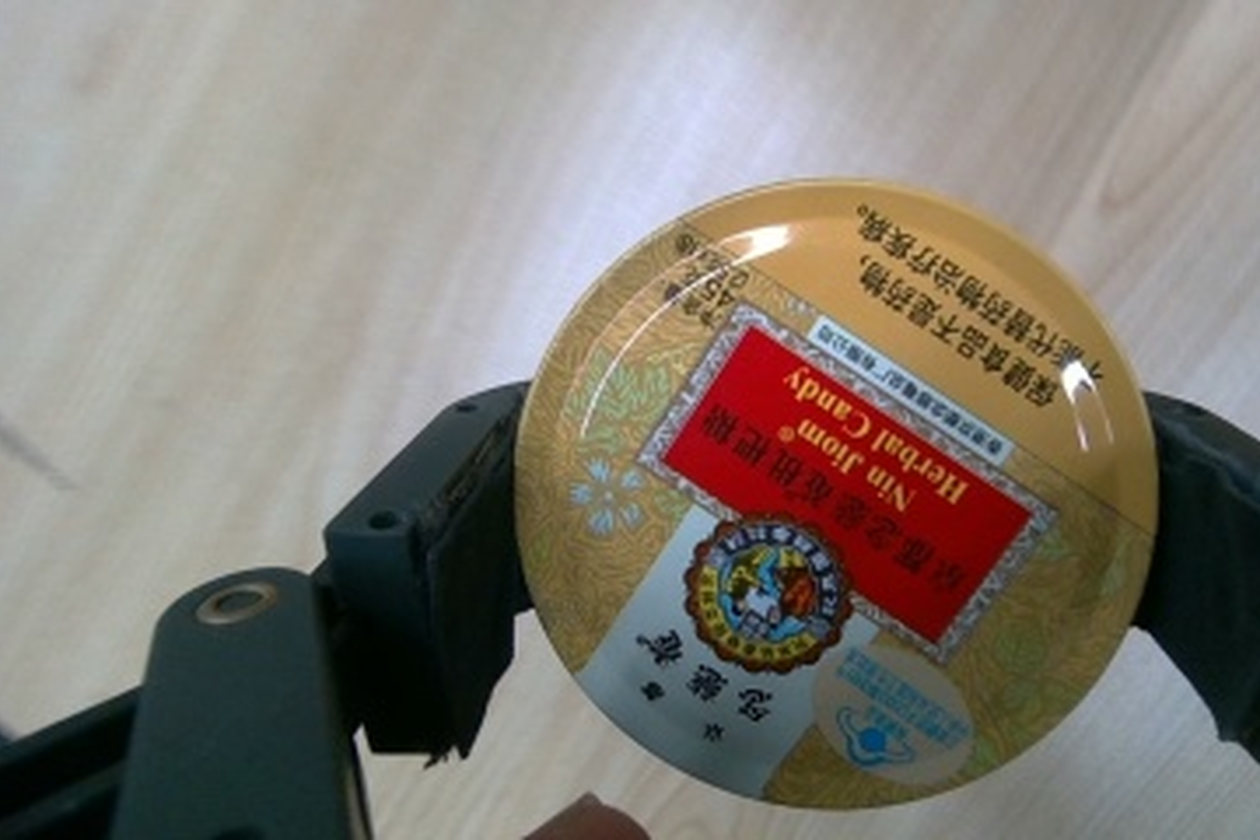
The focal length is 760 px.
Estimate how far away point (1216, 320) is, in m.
0.16
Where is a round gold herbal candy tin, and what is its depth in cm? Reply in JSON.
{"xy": [838, 453], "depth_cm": 7.5}
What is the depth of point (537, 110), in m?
0.17
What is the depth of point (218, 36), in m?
0.18
